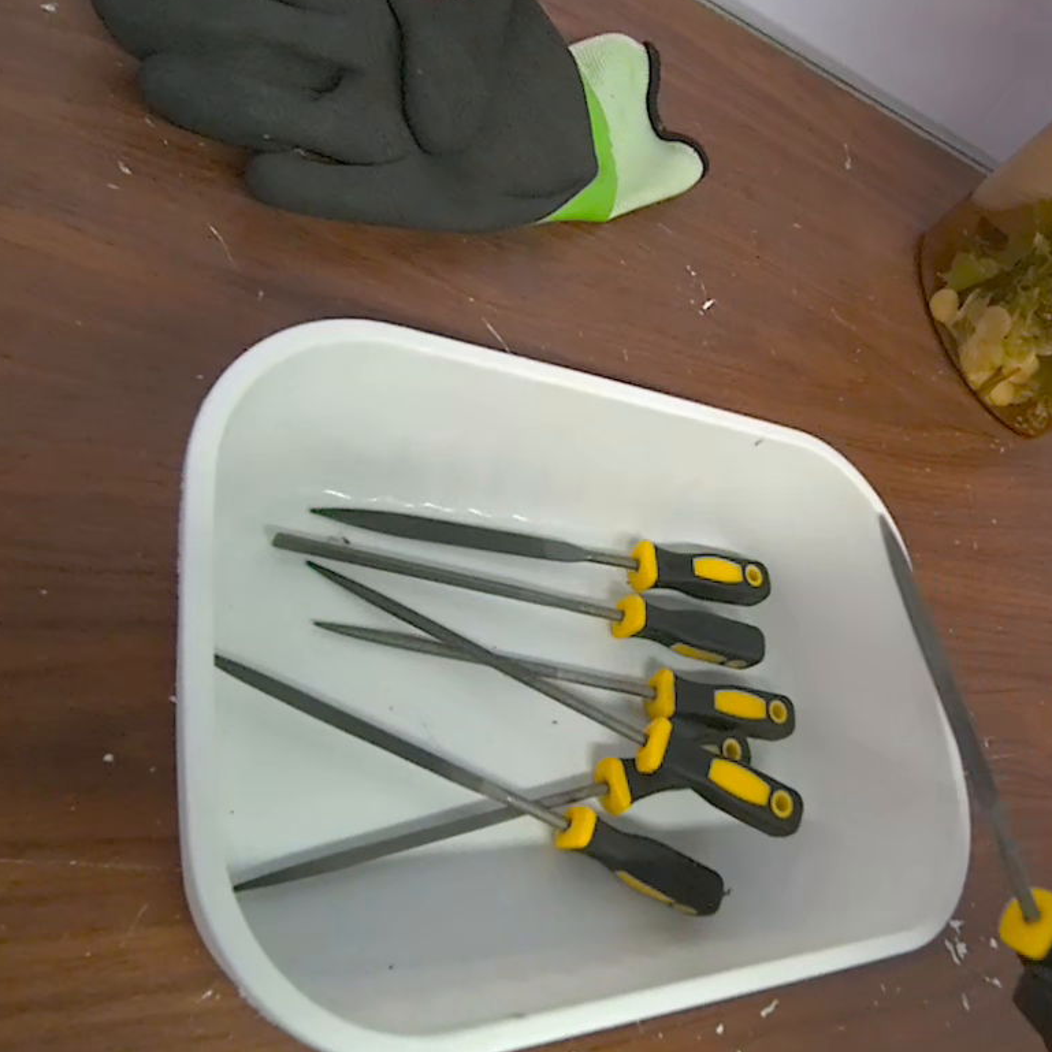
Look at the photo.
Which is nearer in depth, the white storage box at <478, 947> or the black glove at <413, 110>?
The white storage box is the nearer one.
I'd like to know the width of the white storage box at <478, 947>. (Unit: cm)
16.1 cm or so.
